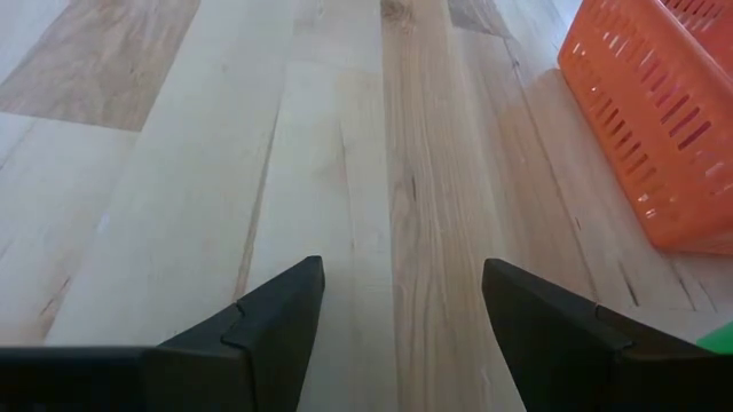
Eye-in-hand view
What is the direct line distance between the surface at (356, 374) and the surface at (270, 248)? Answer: 1.7 in.
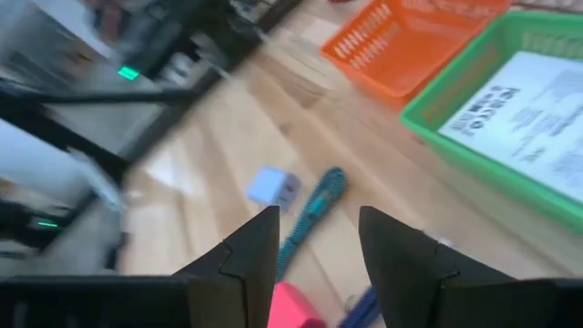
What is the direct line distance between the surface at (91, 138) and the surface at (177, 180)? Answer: 9.9 in.
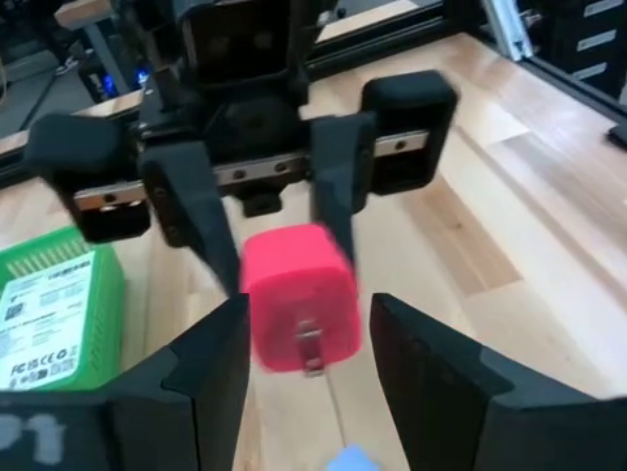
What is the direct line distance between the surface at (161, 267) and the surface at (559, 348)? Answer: 11.4 in.
